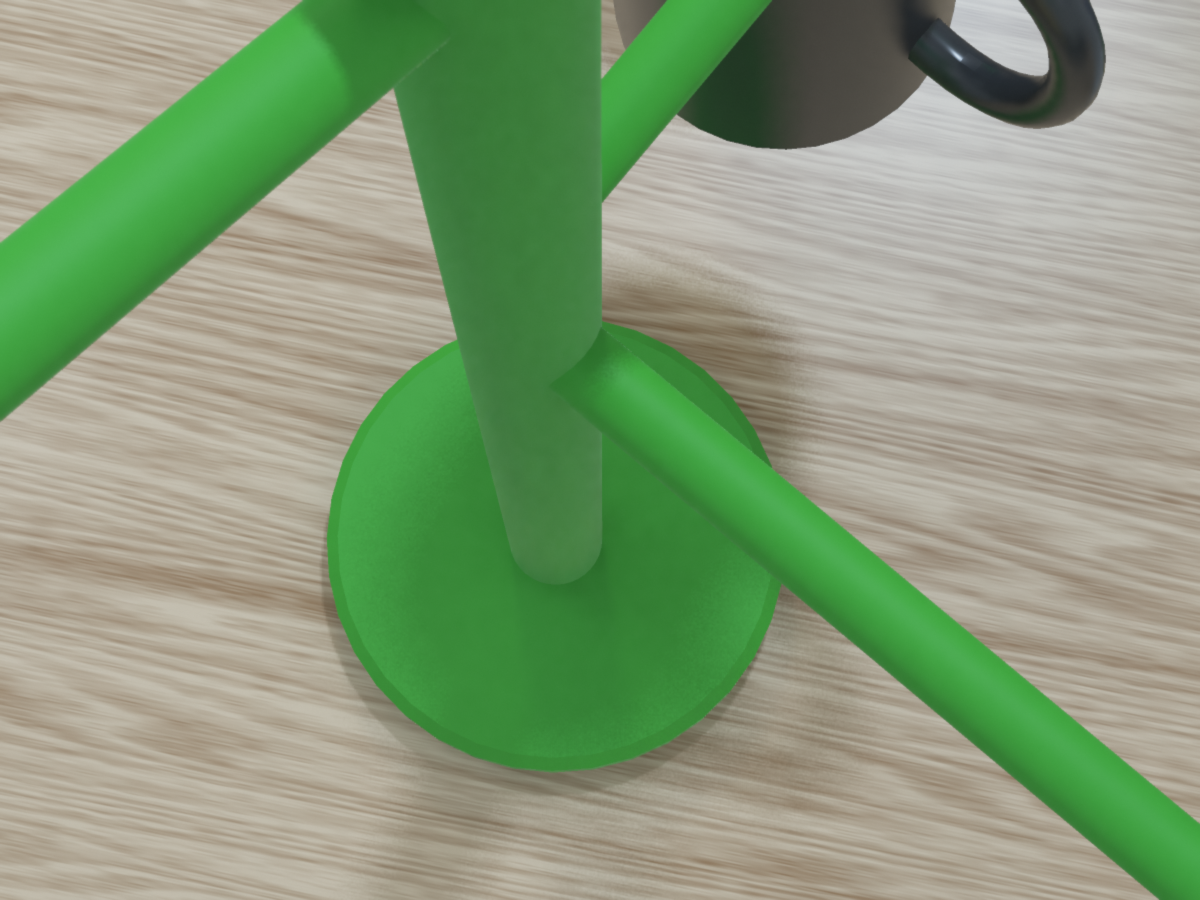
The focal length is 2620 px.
Depth difference? pixel <526, 752> vs. pixel <893, 49>.
(A) 55.5 cm (B) 27.7 cm (C) 13.8 cm
C
closer one? pixel <346, 229> / pixel <732, 31>
(A) pixel <732, 31> (B) pixel <346, 229>
A
Judge whether pixel <610, 307> lies more than 200 cm away from the camera.
(A) Yes (B) No
B
I want to know how far pixel <452, 453> is from the camera.
(A) 64.7 cm (B) 45.5 cm
A
So how far away from us is pixel <846, 17> in this picture?
(A) 46.8 cm (B) 13.3 cm (C) 20.2 cm (D) 30.8 cm
A
How distant is pixel <846, 17> from pixel <526, 752>?
(A) 23.2 cm (B) 14.3 cm
A
